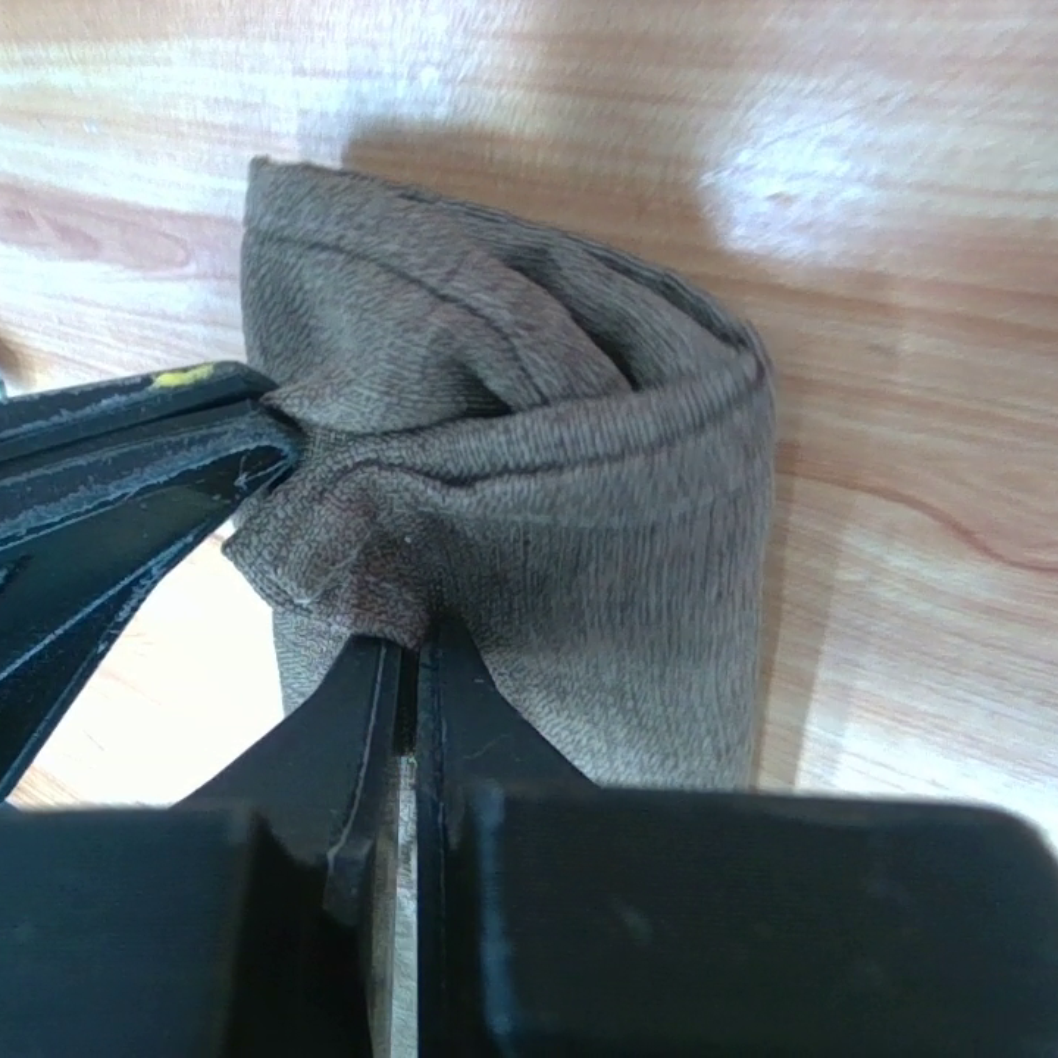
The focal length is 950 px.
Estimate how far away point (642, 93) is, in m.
0.12
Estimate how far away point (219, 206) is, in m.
0.17
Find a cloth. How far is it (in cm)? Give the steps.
Pixel: (526, 391)
Opposite edges: (302, 463), (770, 495)
Apparent size = √((770 - 302)² + (495 - 463)²) = 469 px
Real size ≈ 6.1 cm
Depth = focal length × real size / apparent size = 950 × 6.1 / 469 = 12.4 cm
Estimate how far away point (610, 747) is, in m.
0.14
